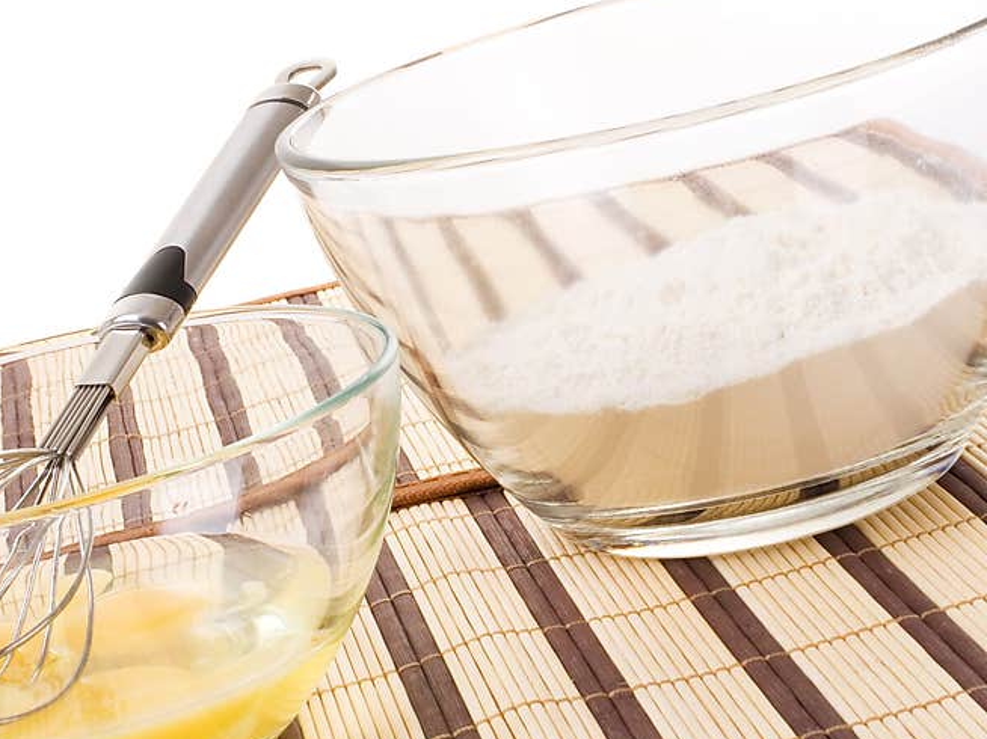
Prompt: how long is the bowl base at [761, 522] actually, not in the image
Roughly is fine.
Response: 12 centimetres

